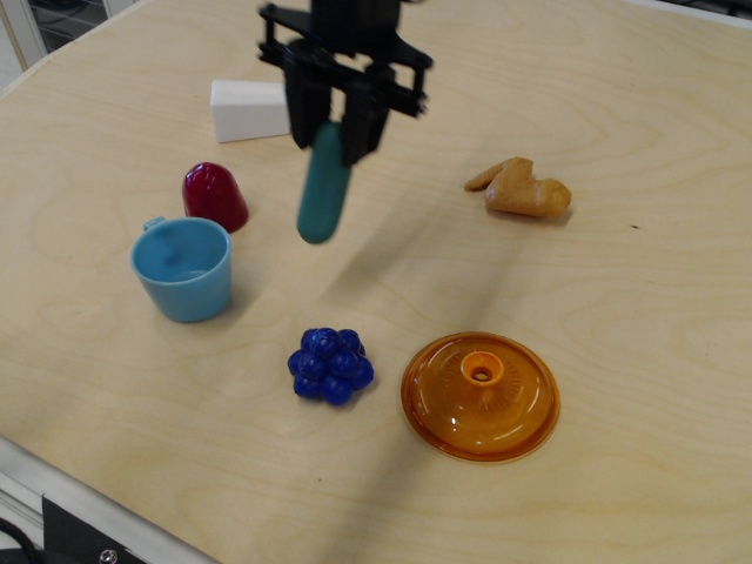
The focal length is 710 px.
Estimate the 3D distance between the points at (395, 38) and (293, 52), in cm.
5.4
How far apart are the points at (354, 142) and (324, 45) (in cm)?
5.1
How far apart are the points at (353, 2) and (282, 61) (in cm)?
5.6
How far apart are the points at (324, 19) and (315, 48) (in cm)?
3.1
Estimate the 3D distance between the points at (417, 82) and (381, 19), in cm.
4.1
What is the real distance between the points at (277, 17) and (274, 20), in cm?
0.3
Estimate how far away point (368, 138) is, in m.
0.394
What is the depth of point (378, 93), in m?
0.363
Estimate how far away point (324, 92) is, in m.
0.398
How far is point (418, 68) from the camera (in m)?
0.343
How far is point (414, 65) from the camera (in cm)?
34.2
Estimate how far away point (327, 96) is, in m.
0.402
